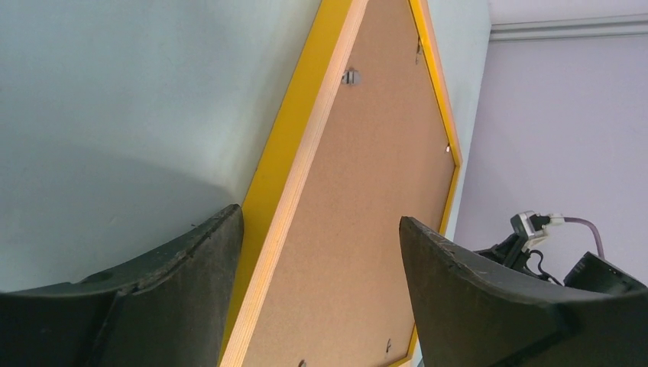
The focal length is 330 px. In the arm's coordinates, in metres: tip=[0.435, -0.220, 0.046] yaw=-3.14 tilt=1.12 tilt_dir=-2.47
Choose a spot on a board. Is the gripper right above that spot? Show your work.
Board: at (374, 191)
Spot straight below the gripper: (296, 218)
Gap right in the image ≈ 0.120 m
Gap up in the image ≈ -0.022 m, after correcting for the viewing angle (in raw pixels, the point is above the landing spot)
Image right, in the arm's axes = (cos(yaw), sin(yaw)) = (cos(-3.14), sin(-3.14)) = (-1.000, -0.002)
Image up, in the arm's axes = (-sin(yaw), cos(yaw)) = (0.002, -1.000)
Move = gap right × image right + gap up × image up = 0.120 × (-1.000, -0.002) + (-0.022) × (0.002, -1.000) = (-0.120, 0.022) m
Target = tip + move = (0.435, -0.220) + (-0.120, 0.022) = (0.315, -0.198) m
Length of the move = √((-0.120)² + 0.022²) = 0.122 m
Lined up (within 0.02 m)? 0.122 ≥ 0.02, so no
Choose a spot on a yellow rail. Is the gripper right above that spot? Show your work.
Yellow rail: at (283, 168)
Spot straight below the gripper: (296, 218)
Gap right in the image ≈ -0.002 m
Gap up in the image ≈ 0.024 m
Image right, in the arm's axes = (cos(yaw), sin(yaw)) = (cos(-3.14), sin(-3.14)) = (-1.000, -0.002)
Image up, in the arm's axes = (-sin(yaw), cos(yaw)) = (0.002, -1.000)
Move = gap right × image right + gap up × image up = -0.002 × (-1.000, -0.002) + 0.024 × (0.002, -1.000) = (0.002, -0.024) m
Target = tip + move = (0.435, -0.220) + (0.002, -0.024) = (0.437, -0.244) m
Length of the move = √(0.002² + (-0.024)²) = 0.024 m
Lined up (within 0.02 m)? 0.024 ≥ 0.02, so no
